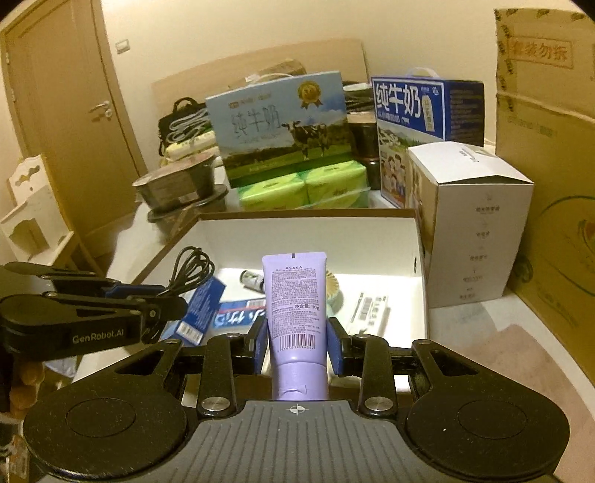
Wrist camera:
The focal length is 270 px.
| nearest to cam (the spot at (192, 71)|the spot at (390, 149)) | spot at (390, 149) |
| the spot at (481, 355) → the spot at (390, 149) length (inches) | 16.3 |
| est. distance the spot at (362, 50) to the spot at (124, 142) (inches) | 64.2 |
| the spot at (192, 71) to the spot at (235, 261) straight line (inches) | 55.4 |
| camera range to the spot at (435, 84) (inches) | 12.2 |
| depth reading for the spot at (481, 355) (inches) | 10.5 |
